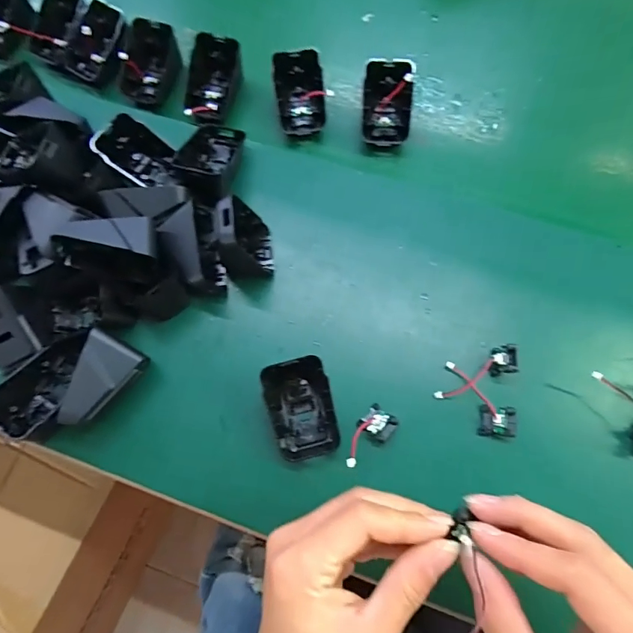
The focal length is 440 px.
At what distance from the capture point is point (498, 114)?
1.332 ft

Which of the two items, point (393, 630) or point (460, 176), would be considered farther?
point (460, 176)

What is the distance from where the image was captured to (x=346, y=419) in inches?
12.75

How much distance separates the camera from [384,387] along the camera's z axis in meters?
0.33

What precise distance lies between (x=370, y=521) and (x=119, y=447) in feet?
0.67

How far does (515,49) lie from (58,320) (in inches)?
35.53

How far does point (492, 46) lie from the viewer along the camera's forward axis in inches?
33.20

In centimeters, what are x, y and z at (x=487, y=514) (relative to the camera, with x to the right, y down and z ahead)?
(8.6, 10.0, 22.1)

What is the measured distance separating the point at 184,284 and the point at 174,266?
0.051 feet

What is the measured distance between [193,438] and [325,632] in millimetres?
164

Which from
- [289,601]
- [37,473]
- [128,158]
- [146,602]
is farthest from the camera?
[146,602]

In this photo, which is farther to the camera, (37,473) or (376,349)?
(37,473)

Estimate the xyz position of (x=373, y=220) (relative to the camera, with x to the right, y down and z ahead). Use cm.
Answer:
(4.8, -8.1, 36.7)

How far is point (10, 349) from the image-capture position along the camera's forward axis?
0.33 metres

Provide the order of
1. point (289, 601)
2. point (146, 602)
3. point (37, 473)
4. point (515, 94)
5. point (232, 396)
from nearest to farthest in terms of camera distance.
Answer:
1. point (289, 601)
2. point (232, 396)
3. point (37, 473)
4. point (515, 94)
5. point (146, 602)

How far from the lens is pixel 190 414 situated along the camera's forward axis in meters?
0.33

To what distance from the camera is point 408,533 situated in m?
0.21

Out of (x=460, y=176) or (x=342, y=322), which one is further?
(x=460, y=176)

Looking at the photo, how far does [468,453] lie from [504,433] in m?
0.03

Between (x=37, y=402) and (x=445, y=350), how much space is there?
306mm

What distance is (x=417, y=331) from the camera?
1.109ft

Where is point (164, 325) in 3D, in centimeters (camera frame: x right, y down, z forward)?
(-12.2, 0.7, 35.1)

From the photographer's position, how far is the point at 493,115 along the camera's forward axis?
406 millimetres
